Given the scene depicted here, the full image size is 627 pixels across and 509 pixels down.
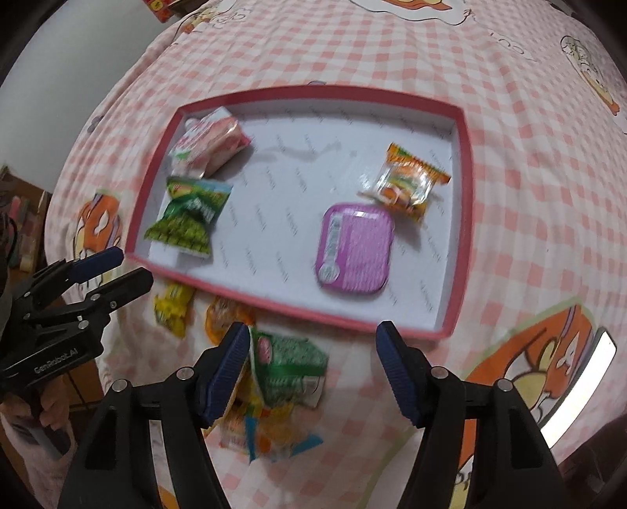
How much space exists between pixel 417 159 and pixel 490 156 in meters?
0.083

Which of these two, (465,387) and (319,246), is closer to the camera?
(465,387)

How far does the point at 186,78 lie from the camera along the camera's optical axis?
0.235 m

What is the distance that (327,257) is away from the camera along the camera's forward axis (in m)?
0.155

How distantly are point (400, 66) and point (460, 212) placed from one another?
0.612ft

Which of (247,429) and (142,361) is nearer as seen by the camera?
(247,429)

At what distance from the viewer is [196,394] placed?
66 mm

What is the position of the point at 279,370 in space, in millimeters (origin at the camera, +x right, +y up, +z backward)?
(-21, -65, -135)

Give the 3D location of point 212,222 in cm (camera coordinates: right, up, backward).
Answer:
(-8.9, 3.5, -19.5)

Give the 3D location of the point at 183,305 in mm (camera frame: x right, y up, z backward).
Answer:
(-114, -37, -186)

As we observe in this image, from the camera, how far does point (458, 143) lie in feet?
0.476

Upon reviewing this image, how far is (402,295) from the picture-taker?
15.8 cm

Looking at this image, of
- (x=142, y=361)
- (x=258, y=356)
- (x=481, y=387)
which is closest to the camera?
(x=481, y=387)

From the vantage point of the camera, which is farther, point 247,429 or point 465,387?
point 247,429

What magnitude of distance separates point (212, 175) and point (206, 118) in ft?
0.193

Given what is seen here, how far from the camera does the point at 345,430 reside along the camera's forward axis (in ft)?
0.507

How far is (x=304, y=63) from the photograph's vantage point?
21.4cm

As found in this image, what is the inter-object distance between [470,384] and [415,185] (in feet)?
0.398

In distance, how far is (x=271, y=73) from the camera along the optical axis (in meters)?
0.215

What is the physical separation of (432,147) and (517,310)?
14.5 cm

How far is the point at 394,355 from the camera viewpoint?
0.088m

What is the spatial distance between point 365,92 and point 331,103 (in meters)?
0.033

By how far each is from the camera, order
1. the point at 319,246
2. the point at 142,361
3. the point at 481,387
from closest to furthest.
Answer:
the point at 481,387 → the point at 319,246 → the point at 142,361
